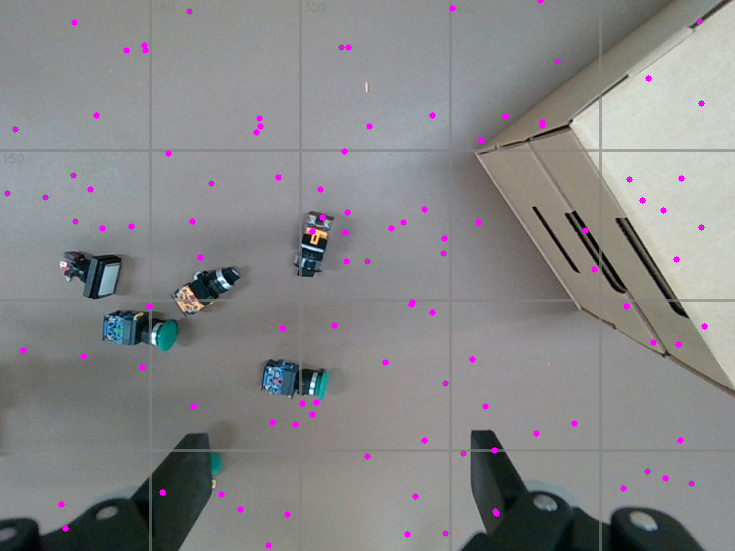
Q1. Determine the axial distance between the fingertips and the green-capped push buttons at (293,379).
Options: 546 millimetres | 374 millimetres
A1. 374 millimetres

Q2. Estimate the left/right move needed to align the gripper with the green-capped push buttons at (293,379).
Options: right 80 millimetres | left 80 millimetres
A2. left 80 millimetres

